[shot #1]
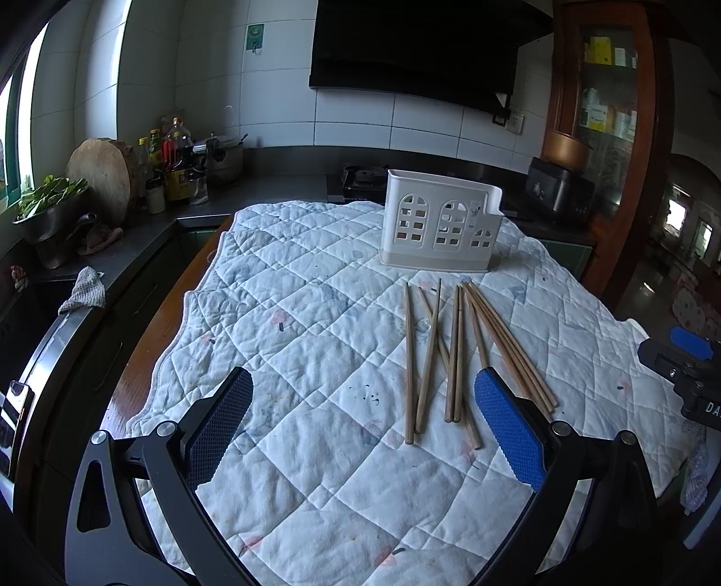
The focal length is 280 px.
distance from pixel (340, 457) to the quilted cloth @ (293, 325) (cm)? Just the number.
16.4
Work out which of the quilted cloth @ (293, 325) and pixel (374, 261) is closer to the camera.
quilted cloth @ (293, 325)
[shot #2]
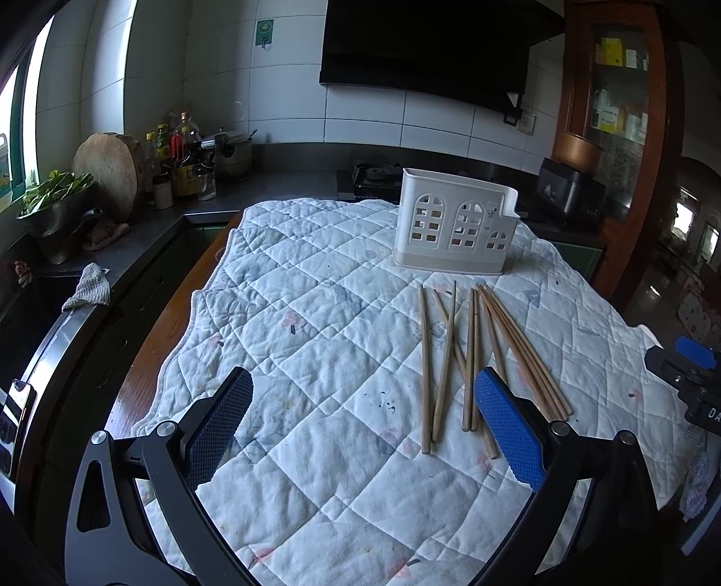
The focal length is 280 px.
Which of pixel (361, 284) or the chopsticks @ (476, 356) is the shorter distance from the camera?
chopsticks @ (476, 356)
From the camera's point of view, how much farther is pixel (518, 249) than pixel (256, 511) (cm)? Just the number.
39.9
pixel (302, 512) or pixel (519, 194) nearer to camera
pixel (302, 512)
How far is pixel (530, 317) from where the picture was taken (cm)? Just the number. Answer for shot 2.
34.9
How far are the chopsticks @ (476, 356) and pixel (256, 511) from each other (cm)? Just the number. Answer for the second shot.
25.1
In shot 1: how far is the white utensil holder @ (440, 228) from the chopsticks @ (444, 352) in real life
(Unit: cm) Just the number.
20.1
